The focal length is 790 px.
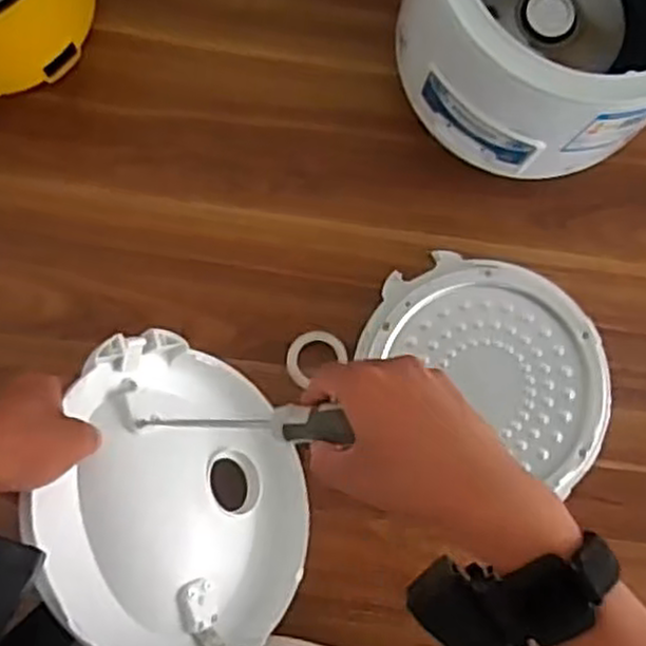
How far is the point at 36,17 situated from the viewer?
58.1 cm

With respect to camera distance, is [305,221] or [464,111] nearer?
[464,111]

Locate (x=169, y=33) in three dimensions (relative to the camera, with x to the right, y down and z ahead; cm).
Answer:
(-12.0, -22.9, 64.2)

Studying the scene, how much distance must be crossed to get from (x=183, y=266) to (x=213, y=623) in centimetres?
26.7

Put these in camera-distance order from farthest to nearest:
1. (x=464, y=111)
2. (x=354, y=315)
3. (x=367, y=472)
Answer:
1. (x=354, y=315)
2. (x=464, y=111)
3. (x=367, y=472)

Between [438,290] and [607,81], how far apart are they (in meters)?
0.19

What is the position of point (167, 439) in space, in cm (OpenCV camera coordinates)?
(-10.4, 7.9, 53.3)

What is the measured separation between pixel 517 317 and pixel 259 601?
0.940 feet

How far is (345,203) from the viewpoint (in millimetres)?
632

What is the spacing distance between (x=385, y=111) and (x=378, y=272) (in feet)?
0.41

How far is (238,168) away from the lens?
2.078 feet

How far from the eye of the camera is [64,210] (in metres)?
0.63

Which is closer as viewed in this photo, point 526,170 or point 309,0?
point 526,170

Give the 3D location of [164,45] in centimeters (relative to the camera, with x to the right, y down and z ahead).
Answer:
(-12.4, -21.8, 64.0)

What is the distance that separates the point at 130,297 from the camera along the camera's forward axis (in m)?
0.62

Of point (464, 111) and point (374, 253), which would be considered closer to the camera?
point (464, 111)

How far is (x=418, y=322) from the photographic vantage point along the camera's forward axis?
1.998 feet

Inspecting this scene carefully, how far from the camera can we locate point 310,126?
0.63 metres

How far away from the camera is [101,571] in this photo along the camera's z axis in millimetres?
494

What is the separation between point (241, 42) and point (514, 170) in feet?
0.79

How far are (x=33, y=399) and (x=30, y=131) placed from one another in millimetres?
267

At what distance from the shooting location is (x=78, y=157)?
2.078 ft

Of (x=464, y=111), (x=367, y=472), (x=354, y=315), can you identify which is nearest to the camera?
(x=367, y=472)
